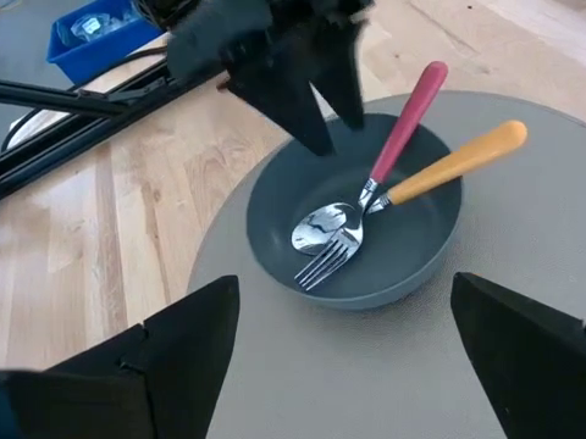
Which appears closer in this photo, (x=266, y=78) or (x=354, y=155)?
(x=266, y=78)

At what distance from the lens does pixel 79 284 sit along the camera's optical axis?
16.65 inches

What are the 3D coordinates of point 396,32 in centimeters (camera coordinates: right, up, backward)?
(12.1, 22.0, -45.6)

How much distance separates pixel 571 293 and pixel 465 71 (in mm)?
239

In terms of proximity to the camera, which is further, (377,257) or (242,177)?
(242,177)

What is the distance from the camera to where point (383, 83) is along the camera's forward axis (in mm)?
418

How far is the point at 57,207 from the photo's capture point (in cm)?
51.1

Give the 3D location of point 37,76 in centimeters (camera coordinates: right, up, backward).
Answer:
(-177.0, 99.4, -277.5)

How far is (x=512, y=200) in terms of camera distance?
29.9 centimetres

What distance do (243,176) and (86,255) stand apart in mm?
199

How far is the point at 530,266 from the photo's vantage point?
0.886ft

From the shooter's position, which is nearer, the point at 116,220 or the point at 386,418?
the point at 386,418

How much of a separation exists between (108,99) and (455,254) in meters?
0.47

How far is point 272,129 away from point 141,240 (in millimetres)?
187

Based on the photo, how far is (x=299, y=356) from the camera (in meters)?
0.30

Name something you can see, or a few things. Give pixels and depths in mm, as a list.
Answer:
- orange-handled fork (457, 165): 256 mm
- pink-handled spoon (402, 122): 289 mm

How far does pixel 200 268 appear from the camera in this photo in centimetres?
37.3

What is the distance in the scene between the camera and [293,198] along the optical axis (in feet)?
1.14
